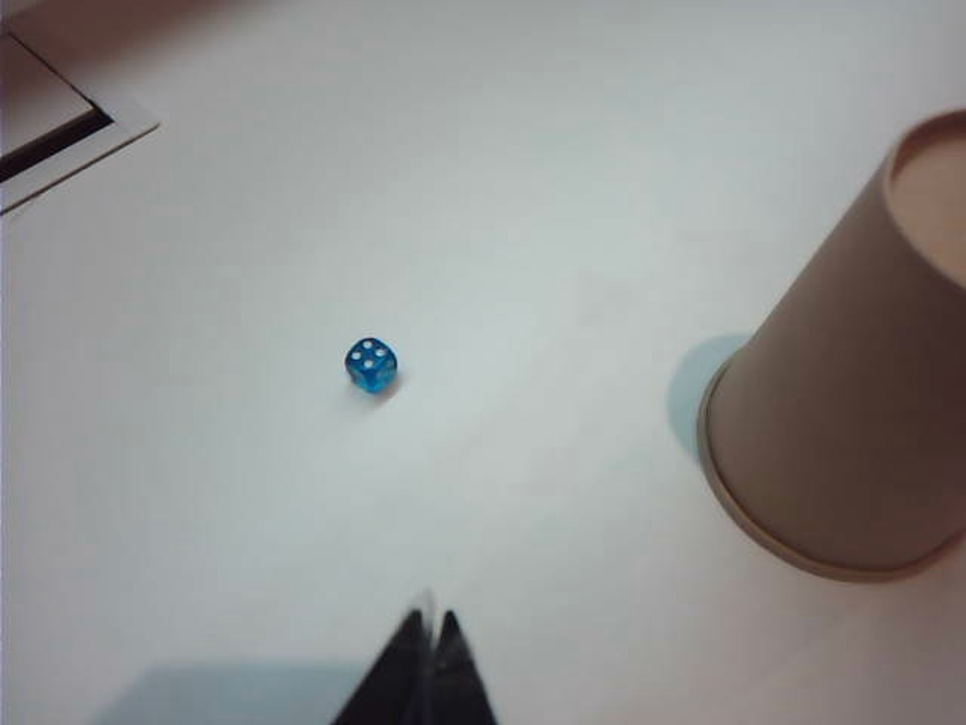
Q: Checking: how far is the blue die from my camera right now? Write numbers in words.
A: two hundred millimetres
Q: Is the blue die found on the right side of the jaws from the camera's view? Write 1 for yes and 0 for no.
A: 0
